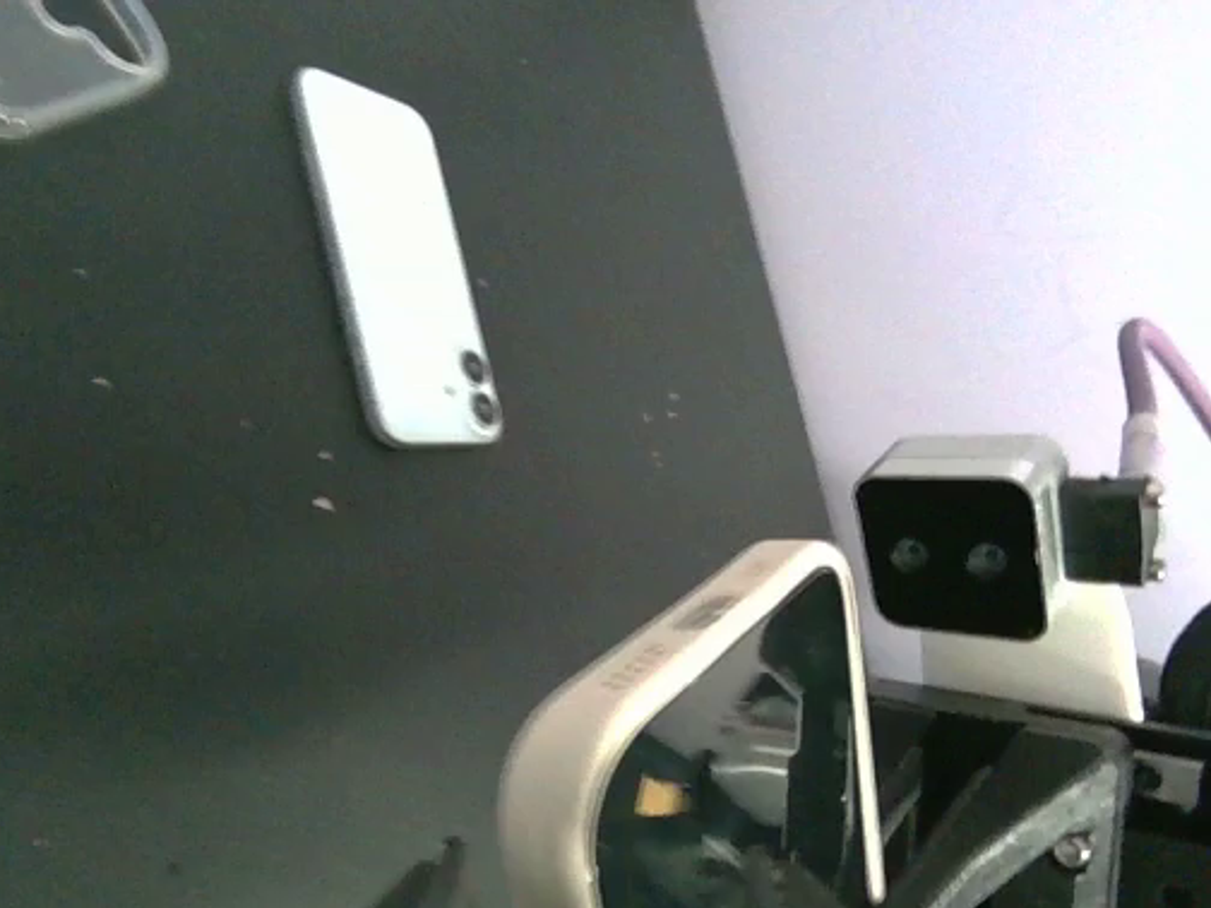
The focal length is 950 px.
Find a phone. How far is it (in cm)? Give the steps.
Pixel: (368, 150)
Edge pixels: (351, 82), (441, 446)
Size in the image = sqrt((441 - 351)**2 + (446 - 82)**2) = 375 px
True size ~ 14.9 cm
Distance from the camera = focal length * true size / size in the image = 950 * 14.9 / 375 = 37.7 cm
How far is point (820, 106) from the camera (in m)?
0.77
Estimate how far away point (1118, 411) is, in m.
0.69
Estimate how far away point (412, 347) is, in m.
0.36
